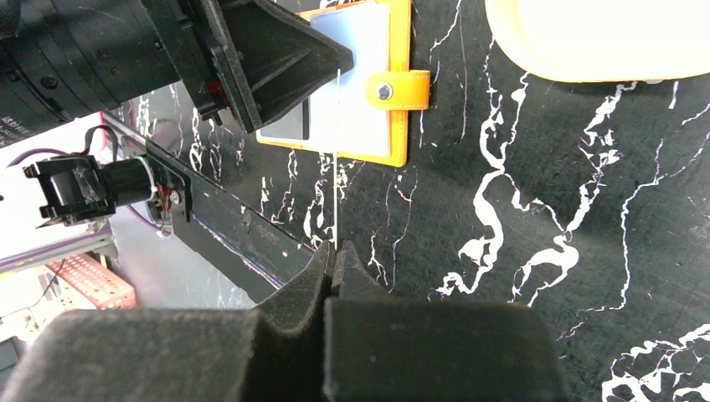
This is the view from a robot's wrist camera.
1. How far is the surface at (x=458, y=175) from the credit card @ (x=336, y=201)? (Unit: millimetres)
109 mm
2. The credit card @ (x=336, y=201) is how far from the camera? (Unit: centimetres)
29.9 cm
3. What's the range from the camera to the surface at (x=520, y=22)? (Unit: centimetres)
16.6 cm
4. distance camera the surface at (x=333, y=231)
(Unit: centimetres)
31.6 cm
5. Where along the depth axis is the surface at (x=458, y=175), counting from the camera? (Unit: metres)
0.227 m
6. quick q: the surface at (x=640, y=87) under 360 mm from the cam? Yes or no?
yes
